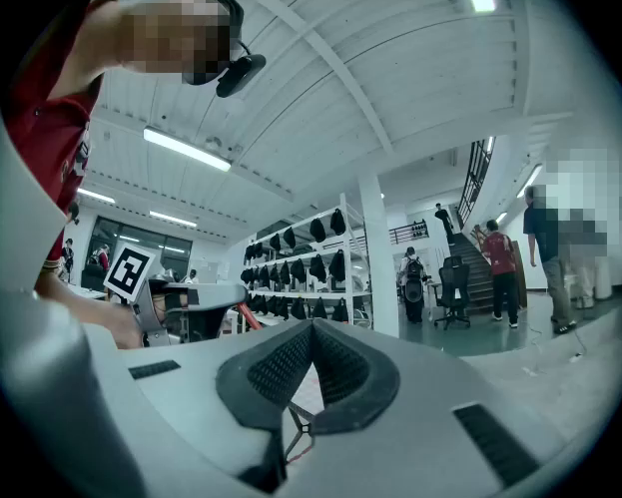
How far away from the viewer does the point at 210,256 sit? Tell me briefly.
Depth: 14.8 feet.
Give the depth of the point at 213,134 relative to the camera. Tell me briefly.
Depth: 4.8 feet.
Estimate the distance between the camera and the point at 266,266. Tell me briefly.
The camera is 7.0 feet from the point at 266,266.
Estimate the distance that separates the point at 401,118 and the point at 262,187. Tell me briefly.
My estimate is 7.3 feet.
Which would the camera see as farther away: the point at 262,187 or the point at 406,214? Tell me briefly.
The point at 406,214 is further away.
